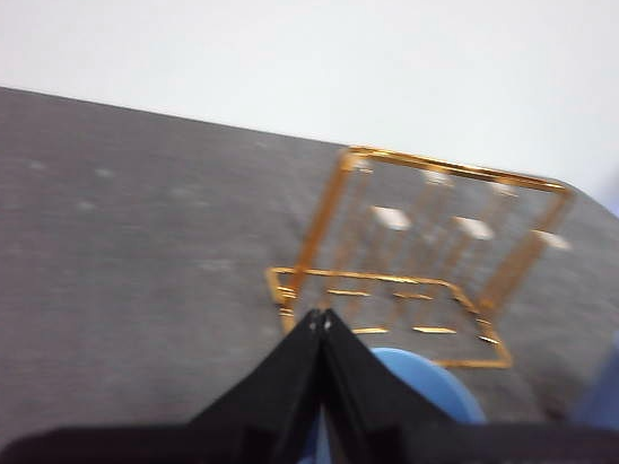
more remote of the blue cup at (429, 381) and the surface at (451, 142): the surface at (451, 142)
camera range to the rack at (449, 166): 40.5 cm
3D dist the surface at (451, 142) to the rack at (449, 166): 58.4 cm
range to the surface at (240, 220): 56.7 cm
depth diff the surface at (583, 172) - the surface at (276, 277): 62.1 cm
